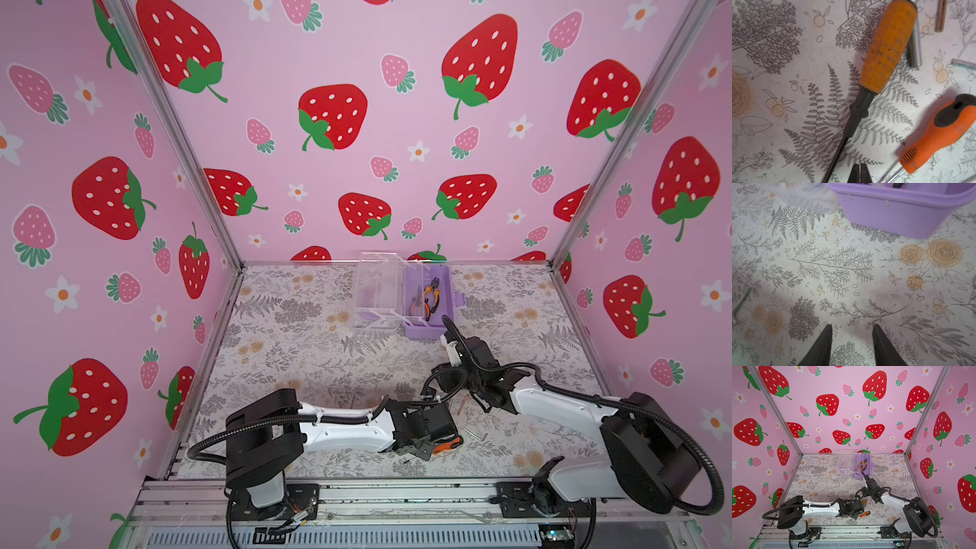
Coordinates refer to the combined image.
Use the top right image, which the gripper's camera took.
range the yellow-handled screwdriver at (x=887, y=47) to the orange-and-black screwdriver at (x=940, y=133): 79 mm
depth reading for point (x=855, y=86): 114 mm
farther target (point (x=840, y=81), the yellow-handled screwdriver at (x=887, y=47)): Point (x=840, y=81)
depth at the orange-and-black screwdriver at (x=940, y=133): 97 mm
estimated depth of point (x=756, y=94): 112 mm
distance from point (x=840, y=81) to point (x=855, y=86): 14 mm
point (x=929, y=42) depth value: 114 mm
